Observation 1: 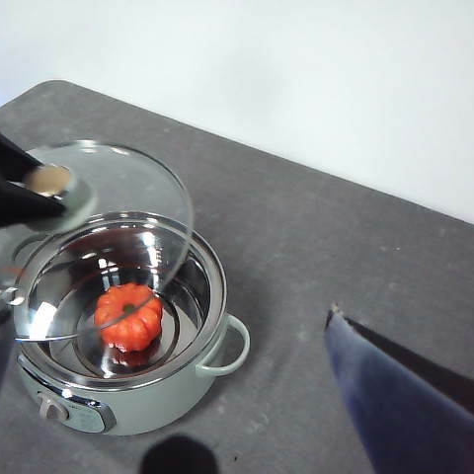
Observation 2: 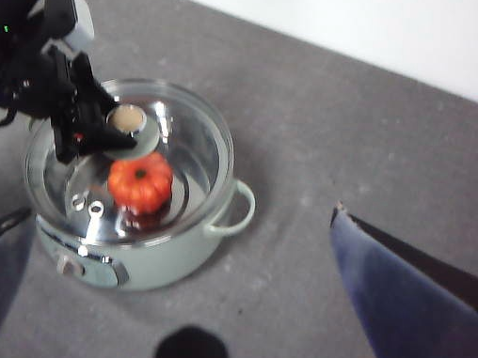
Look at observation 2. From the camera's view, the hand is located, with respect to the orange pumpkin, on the right.
